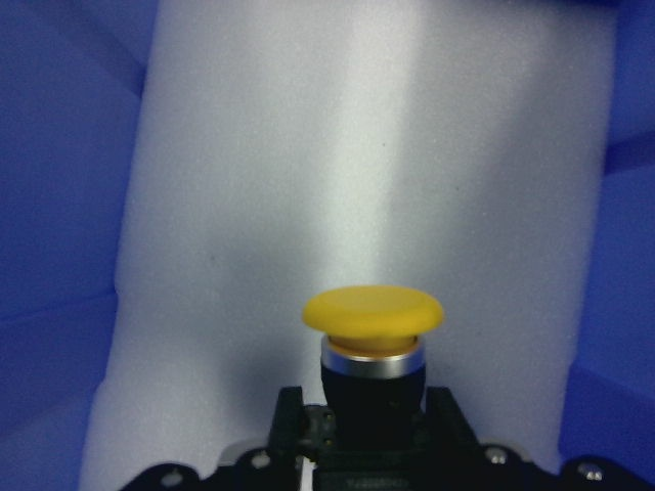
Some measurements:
**If you stretched a string from the spot at (267, 157) straight to the spot at (122, 302), how long would it be?**
Roughly 7.7 cm.

**What's the 3D distance the spot at (482, 34) to the spot at (386, 187)?**
Roughly 7.1 cm.

**How much distance separates the camera from the spot at (68, 251)?**
Roughly 14.3 cm.

**Estimate the camera's range to the spot at (482, 34).**
Roughly 18.5 cm.

**Say the depth of the spot at (122, 302).**
Roughly 17.7 cm.

**What's the distance from my viewpoint to the spot at (386, 187)?**
Roughly 18.3 cm.

**The spot at (267, 157) vs the spot at (42, 110): is the first one farther from the camera?**
Yes.

